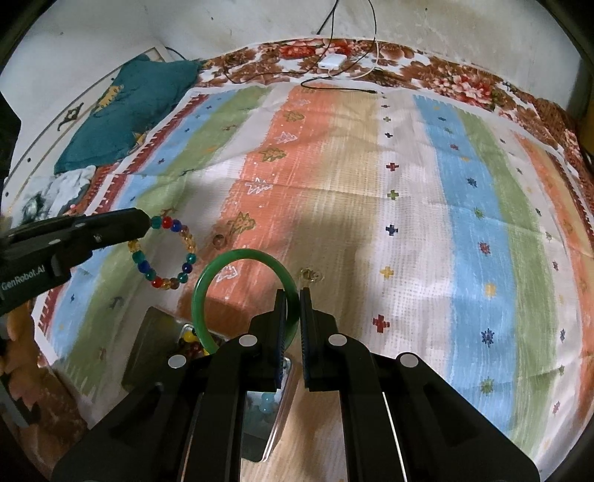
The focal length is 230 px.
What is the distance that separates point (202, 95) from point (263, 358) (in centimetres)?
79.2

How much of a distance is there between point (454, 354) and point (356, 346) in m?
0.187

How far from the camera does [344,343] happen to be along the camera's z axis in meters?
0.076

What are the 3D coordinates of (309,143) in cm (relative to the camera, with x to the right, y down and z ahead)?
(2.2, -16.8, 36.1)

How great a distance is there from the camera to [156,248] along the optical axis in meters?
0.284

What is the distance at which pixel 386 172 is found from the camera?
308 millimetres

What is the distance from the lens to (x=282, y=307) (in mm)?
104

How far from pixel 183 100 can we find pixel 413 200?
29.26 inches

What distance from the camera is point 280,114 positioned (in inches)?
16.89

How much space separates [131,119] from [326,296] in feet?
2.264

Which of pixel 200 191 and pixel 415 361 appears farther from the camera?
pixel 200 191

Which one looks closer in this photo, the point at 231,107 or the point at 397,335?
the point at 397,335

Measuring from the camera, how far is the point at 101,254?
29.5cm

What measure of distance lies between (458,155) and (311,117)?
29.7 centimetres

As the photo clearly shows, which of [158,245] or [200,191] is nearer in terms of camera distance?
[158,245]

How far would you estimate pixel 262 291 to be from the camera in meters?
0.240

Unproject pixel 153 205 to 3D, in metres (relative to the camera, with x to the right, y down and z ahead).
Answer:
(-0.245, -0.063, 0.333)

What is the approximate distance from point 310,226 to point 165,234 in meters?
0.209

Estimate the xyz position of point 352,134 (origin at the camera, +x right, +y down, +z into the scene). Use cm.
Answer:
(10.1, -19.5, 37.1)

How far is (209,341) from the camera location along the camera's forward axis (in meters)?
0.119

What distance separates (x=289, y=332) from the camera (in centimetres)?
11.8

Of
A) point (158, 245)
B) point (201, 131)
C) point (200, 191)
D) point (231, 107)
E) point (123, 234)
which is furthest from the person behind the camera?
point (231, 107)

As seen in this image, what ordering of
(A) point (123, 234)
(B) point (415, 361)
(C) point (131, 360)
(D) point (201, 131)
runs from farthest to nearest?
1. (D) point (201, 131)
2. (C) point (131, 360)
3. (A) point (123, 234)
4. (B) point (415, 361)
